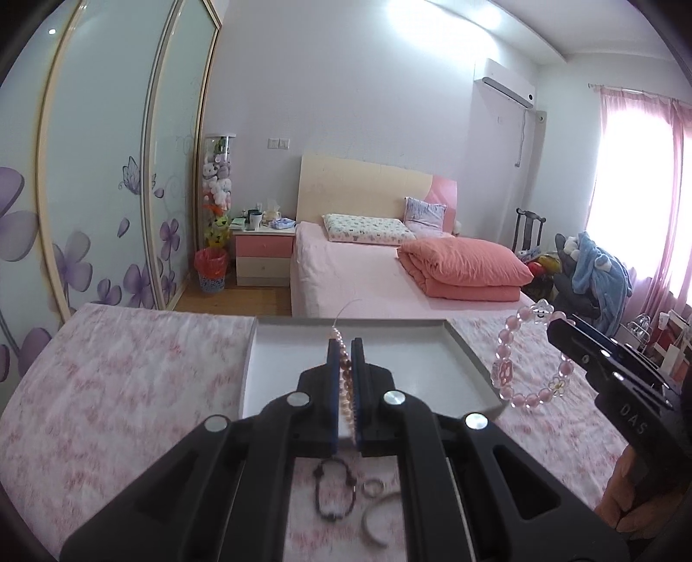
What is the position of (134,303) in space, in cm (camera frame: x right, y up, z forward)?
(-111.4, -11.4, 107.8)

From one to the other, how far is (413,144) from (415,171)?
0.267 m

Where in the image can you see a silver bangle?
(379, 519)

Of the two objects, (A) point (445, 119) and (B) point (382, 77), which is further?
(A) point (445, 119)

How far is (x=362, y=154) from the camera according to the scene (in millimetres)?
2090

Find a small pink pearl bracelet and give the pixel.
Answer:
[345, 372]

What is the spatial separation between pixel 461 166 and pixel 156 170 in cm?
258.5

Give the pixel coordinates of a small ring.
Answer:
(372, 487)

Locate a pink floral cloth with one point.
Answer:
(121, 381)

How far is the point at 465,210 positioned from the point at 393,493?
2.801 meters

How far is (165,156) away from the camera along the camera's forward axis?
1228 mm

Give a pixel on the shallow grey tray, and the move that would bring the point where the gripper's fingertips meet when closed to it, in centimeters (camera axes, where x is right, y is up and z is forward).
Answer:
[466, 352], offset (19.5, -7.8, 25.5)

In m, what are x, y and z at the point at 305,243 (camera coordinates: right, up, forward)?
(-0.264, 0.258, 1.738)

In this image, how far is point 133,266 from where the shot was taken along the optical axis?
1.061 metres

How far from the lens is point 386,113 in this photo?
1.956 meters

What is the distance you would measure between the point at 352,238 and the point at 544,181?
245.8cm

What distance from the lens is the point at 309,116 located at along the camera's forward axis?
1859mm

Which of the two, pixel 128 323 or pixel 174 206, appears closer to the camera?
pixel 128 323

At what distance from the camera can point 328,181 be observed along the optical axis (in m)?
2.063

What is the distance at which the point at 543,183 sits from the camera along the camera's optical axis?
7.490ft

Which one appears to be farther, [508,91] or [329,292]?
[508,91]

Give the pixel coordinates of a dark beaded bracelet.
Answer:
(335, 491)

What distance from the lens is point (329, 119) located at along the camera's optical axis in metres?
1.903
